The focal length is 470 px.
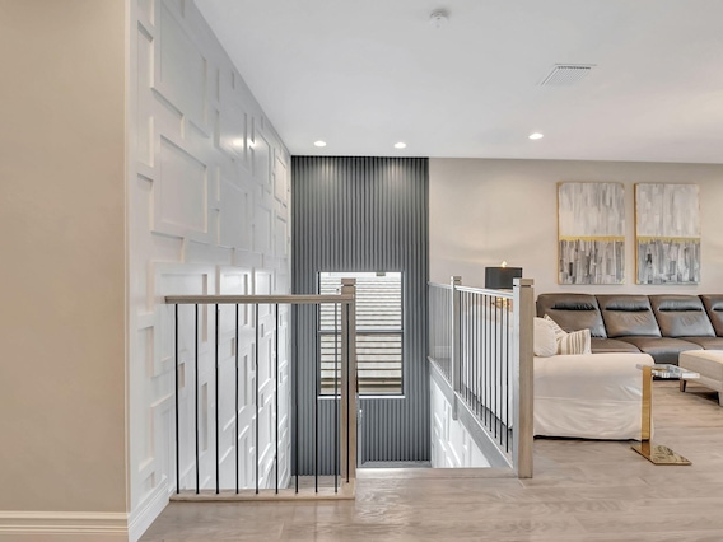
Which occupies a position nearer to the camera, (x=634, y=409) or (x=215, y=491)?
(x=215, y=491)

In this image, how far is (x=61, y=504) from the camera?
1.92 meters

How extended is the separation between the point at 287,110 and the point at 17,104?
254cm

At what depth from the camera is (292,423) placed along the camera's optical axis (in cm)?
555

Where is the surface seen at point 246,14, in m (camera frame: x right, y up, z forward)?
(-0.65, 1.45, 2.69)

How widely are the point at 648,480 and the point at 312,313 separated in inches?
160

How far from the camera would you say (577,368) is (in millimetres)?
3027

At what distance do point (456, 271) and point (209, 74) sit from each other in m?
4.09

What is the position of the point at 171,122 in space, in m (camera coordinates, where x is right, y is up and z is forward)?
(-0.91, 0.71, 2.29)

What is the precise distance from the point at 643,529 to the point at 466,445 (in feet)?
6.15

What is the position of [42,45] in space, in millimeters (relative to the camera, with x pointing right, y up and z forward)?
(-1262, 895, 1896)

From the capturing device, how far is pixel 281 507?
221cm

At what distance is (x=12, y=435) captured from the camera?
75.1 inches

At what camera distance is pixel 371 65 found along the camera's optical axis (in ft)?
10.8

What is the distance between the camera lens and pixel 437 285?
5.43m

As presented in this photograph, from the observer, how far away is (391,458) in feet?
19.3

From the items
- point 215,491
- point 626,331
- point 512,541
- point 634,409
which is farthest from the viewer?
point 626,331

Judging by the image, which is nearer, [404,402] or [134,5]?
[134,5]

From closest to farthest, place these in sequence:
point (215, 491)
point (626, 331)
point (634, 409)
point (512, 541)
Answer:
point (512, 541)
point (215, 491)
point (634, 409)
point (626, 331)

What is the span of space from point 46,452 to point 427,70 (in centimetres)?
312

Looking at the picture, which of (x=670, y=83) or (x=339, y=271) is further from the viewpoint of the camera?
(x=339, y=271)

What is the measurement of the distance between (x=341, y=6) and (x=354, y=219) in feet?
11.6

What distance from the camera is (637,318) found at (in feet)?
18.9
